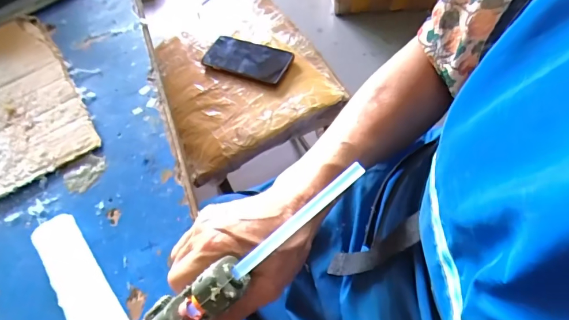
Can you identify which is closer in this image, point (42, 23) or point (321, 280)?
point (321, 280)

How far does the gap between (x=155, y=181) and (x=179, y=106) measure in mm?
366

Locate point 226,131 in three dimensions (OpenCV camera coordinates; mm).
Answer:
(-101, -49, 648)

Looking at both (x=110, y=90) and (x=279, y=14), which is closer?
(x=110, y=90)

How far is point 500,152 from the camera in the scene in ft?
0.623

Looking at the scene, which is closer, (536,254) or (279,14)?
(536,254)

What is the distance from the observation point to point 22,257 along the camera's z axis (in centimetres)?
33.0

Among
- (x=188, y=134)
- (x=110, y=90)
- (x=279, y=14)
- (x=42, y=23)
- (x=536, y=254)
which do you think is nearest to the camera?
(x=536, y=254)

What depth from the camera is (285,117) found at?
0.640 m

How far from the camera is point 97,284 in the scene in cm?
29.8

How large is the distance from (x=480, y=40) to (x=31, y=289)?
40.0 centimetres

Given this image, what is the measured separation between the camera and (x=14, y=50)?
1.502 ft

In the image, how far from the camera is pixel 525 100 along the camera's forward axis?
18.4 centimetres

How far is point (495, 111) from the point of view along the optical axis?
0.657ft

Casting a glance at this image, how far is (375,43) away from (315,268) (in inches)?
48.12

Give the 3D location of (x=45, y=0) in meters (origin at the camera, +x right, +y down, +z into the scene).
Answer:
(-0.327, -0.219, 0.510)

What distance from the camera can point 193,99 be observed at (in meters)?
0.701

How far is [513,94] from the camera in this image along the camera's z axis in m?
0.193

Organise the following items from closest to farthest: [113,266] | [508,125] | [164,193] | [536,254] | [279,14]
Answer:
[536,254] → [508,125] → [113,266] → [164,193] → [279,14]

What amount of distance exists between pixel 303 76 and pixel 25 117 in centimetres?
42.7

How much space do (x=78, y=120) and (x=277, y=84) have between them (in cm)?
35.9

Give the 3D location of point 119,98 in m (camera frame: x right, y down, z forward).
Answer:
(-0.183, -0.069, 0.414)

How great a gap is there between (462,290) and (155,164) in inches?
11.10
